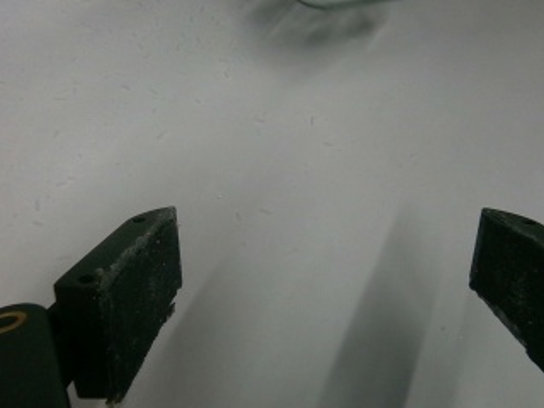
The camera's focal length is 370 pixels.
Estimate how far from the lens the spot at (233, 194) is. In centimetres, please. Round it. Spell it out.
Fourteen centimetres.
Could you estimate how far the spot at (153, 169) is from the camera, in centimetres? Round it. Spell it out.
Fourteen centimetres.
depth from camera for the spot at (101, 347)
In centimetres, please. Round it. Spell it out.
Six centimetres.
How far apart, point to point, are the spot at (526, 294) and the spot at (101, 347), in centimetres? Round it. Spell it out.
Eight centimetres.
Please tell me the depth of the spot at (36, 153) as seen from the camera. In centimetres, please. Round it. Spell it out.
Fourteen centimetres.
